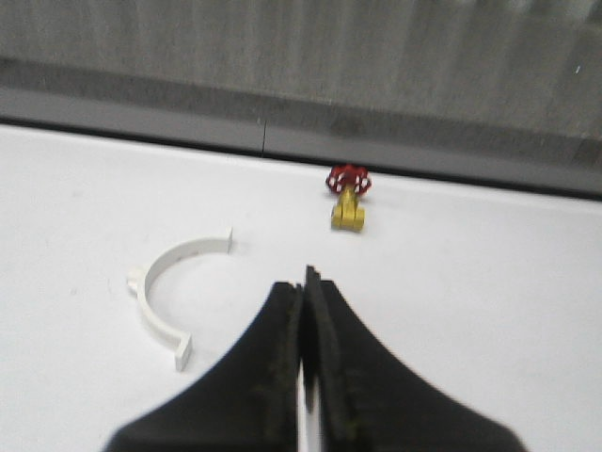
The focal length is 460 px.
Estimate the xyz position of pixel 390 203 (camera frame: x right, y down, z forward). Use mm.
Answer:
(107, -2, 552)

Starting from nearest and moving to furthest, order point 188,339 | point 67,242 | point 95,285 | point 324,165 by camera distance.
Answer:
point 188,339 < point 95,285 < point 67,242 < point 324,165

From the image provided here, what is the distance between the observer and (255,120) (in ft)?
1.857

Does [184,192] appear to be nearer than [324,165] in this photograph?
Yes

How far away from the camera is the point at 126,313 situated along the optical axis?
0.389m

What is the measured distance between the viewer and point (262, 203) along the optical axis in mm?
524

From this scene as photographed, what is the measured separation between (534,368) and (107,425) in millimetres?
335

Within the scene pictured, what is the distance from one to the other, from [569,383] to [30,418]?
0.408 metres

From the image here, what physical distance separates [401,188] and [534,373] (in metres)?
0.261

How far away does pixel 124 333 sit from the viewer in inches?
14.68

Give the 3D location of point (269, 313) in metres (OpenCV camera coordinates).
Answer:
(-0.007, 0.024, 0.104)

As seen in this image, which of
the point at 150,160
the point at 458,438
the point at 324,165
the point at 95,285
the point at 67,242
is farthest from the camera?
the point at 324,165

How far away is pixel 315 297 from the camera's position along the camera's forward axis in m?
0.113

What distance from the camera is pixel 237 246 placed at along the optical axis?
46.6 centimetres

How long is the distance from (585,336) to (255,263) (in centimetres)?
31.1

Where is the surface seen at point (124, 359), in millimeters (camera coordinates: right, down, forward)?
(-135, 118, 355)

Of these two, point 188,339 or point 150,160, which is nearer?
point 188,339

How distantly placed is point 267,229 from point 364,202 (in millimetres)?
128

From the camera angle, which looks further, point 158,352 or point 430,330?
point 430,330

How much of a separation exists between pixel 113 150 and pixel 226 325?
0.301 metres

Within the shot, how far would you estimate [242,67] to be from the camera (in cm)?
53.2

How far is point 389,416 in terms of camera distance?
0.204 ft

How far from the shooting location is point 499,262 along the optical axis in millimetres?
491
